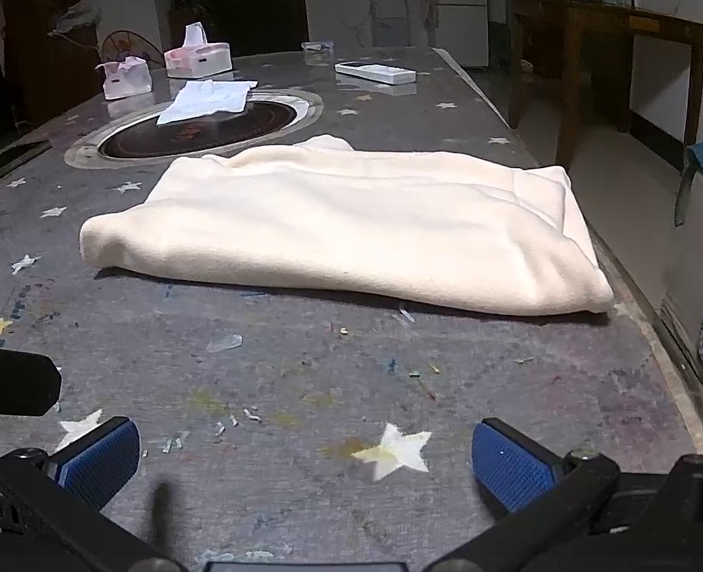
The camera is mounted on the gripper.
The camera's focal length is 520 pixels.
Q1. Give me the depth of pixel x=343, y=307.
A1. 9.7 inches

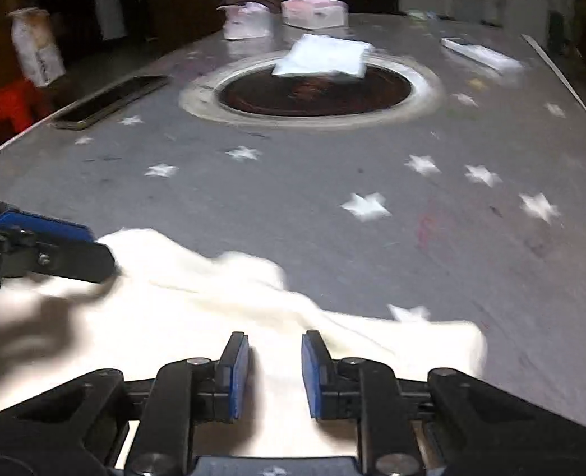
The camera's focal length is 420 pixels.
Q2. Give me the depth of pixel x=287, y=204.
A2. 10.8 inches

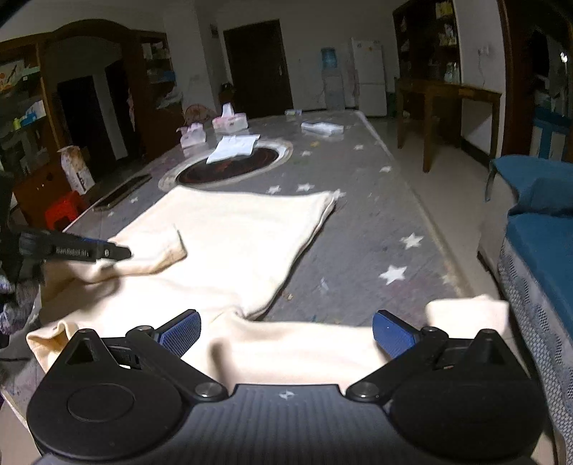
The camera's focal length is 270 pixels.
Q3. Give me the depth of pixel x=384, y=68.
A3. 141.1 inches

